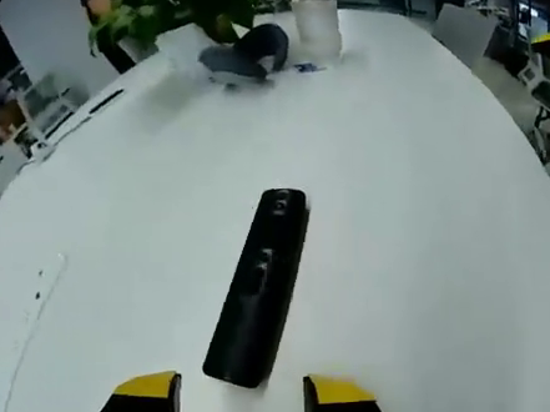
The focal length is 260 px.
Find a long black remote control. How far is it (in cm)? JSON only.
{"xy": [241, 353], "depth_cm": 15.1}
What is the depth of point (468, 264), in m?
0.151
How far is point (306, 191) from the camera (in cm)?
22.6
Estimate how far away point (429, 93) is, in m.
0.283
